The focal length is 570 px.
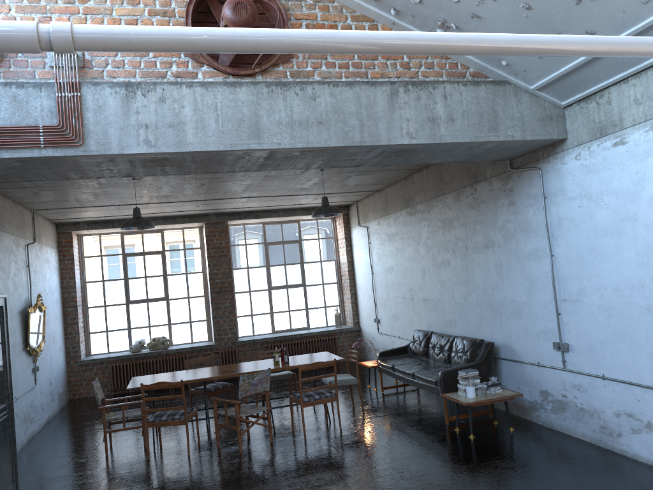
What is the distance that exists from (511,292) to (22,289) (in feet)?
25.4

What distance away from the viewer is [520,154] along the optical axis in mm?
7062

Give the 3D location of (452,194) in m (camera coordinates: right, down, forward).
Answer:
(2.01, -0.80, 9.03)

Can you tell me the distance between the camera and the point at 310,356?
9111mm

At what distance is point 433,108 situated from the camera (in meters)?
5.94

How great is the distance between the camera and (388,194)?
1168 centimetres

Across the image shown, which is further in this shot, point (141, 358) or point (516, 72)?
point (141, 358)

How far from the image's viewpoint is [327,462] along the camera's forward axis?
21.5 ft

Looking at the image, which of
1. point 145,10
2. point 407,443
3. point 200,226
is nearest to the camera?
point 145,10

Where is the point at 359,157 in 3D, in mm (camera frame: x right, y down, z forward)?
(364, -972, 6270)

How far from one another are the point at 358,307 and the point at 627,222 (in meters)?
9.01

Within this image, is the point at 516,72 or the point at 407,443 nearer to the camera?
the point at 516,72

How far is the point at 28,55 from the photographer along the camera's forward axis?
5070 mm

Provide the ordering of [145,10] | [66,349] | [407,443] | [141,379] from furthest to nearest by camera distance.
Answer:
[66,349]
[141,379]
[407,443]
[145,10]

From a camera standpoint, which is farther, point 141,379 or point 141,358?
point 141,358

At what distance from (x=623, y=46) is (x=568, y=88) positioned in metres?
3.61

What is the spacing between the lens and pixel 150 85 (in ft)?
17.1

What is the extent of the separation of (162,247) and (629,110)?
11.0 m

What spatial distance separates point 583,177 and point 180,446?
6.21 m

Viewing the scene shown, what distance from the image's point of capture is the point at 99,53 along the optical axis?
206 inches

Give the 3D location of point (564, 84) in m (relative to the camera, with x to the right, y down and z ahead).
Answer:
(2.50, -1.69, 5.95)

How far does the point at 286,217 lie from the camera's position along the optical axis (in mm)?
13932

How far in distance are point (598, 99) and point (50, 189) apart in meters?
7.66
